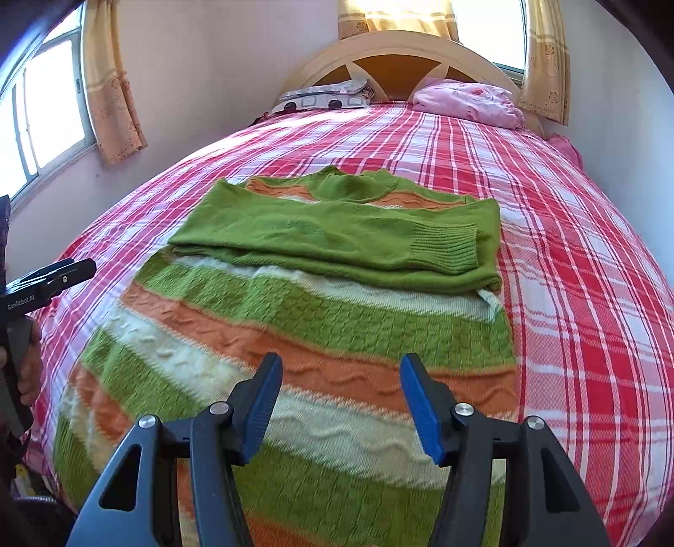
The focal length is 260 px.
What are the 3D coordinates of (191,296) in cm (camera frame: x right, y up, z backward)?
(-14.2, -0.7, -22.1)

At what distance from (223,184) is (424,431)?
408 mm

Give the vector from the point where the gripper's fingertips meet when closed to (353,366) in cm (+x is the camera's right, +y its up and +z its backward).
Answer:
(0.8, -1.2, -3.0)

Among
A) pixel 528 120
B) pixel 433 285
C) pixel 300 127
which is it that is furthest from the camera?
pixel 528 120

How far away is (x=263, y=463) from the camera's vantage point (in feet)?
0.387

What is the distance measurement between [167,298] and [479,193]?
45.1cm

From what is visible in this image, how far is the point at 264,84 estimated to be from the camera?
1.510 meters

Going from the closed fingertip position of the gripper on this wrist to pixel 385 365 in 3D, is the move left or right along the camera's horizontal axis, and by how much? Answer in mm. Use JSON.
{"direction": "right", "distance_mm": 28}

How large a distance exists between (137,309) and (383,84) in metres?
1.802

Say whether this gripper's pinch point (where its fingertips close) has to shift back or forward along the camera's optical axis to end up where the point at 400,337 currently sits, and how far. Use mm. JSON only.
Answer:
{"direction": "forward", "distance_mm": 43}

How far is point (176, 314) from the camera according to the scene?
20.4 cm

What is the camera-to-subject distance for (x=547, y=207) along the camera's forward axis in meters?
0.313

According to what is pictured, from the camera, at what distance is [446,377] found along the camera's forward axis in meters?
0.146

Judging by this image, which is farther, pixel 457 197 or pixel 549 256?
pixel 457 197

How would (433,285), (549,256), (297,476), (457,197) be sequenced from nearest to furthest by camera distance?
(297,476)
(433,285)
(549,256)
(457,197)

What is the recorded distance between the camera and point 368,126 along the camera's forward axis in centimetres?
75.7

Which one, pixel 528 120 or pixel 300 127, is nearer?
pixel 300 127

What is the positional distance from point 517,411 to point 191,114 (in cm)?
227.7

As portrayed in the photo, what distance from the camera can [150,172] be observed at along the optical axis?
126.3 centimetres

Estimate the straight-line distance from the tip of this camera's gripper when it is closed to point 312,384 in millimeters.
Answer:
37

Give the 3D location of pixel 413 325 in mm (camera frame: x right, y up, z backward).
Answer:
(53, -26, -180)

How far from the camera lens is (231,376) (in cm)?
15.0

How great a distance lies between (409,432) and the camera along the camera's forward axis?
125mm

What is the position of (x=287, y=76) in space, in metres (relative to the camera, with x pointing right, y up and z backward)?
(-0.389, 1.604, -1.426)

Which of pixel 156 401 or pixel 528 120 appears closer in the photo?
pixel 156 401

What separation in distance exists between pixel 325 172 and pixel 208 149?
30.73 inches

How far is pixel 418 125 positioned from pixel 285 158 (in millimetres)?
517
